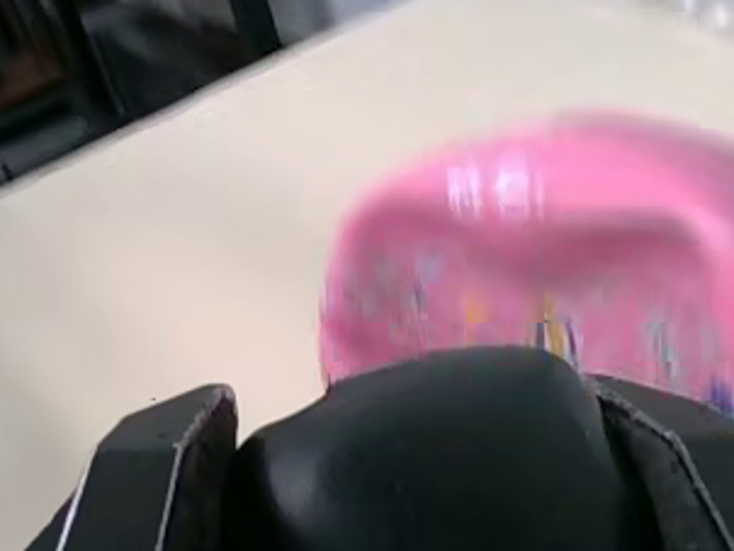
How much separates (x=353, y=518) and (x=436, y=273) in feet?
0.738

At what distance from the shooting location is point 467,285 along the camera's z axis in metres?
0.291

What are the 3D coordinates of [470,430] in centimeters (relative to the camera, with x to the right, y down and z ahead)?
(0.8, 1.3, 7.8)

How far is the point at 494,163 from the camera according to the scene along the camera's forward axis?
0.285 metres

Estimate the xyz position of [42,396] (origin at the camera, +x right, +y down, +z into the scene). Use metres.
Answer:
(-0.175, 0.066, 0.501)

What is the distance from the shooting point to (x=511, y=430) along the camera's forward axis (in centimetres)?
7.9

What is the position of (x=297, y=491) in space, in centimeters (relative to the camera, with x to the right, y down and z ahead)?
(-0.6, 1.8, 7.7)

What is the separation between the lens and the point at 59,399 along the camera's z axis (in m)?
0.495

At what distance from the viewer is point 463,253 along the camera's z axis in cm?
28.9

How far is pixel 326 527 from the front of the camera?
74mm

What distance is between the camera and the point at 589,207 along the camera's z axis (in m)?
0.263

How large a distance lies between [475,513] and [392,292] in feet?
0.769

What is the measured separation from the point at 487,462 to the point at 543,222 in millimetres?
201

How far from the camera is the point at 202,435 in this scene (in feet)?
0.272

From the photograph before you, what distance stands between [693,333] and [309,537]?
0.638 ft

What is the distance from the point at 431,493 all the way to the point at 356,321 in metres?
0.241

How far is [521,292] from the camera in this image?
0.281 metres

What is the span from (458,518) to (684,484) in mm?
18
